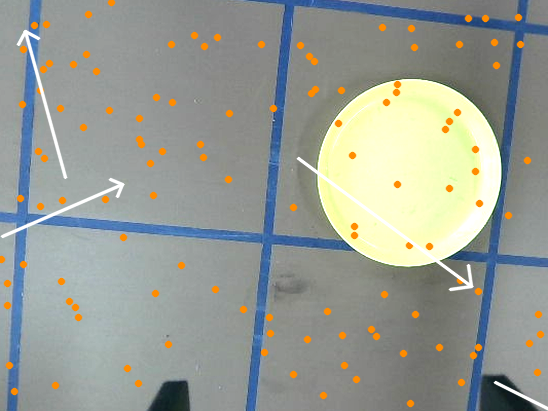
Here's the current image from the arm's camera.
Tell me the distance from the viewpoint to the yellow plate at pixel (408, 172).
47.7cm

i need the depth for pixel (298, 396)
49.9cm

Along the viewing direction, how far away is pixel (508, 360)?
49.7cm

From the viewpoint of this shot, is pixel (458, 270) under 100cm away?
Yes

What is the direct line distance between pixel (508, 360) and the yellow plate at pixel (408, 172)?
23.2cm

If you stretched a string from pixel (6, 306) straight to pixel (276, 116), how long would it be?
33.1cm

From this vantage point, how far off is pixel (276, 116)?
47.5cm

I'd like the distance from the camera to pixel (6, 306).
48.9cm

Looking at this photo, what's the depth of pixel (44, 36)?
46.8cm

